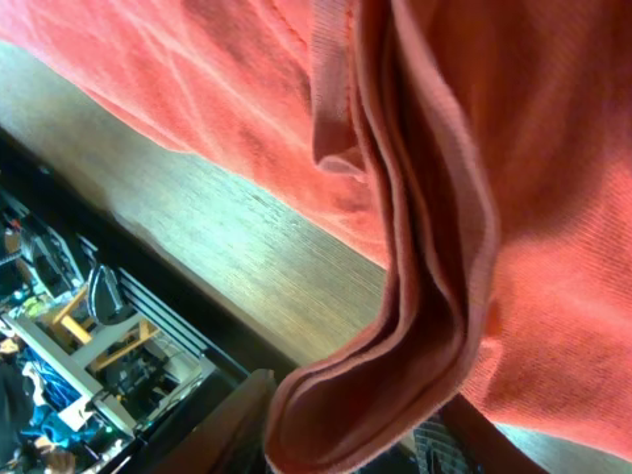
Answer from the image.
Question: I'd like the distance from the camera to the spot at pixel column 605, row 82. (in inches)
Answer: 3.1 inches

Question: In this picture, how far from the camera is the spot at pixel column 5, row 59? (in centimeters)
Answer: 25.6 centimeters

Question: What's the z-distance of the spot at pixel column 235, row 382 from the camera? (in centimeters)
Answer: 28.2 centimeters

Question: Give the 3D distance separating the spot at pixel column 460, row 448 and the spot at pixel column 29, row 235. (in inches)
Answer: 14.0 inches

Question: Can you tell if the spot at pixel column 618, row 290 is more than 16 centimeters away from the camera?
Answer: no

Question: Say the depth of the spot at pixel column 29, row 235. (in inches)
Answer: 13.0 inches

